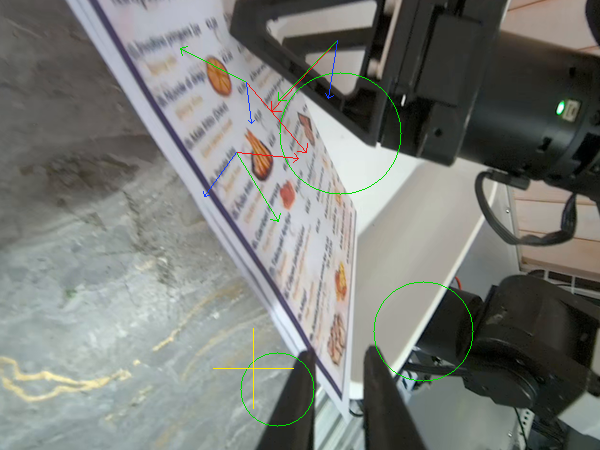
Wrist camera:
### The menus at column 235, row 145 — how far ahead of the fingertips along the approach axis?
Approx. 0.045 m.

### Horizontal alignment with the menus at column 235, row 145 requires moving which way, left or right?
Left.

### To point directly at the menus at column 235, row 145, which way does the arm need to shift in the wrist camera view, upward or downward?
Up.

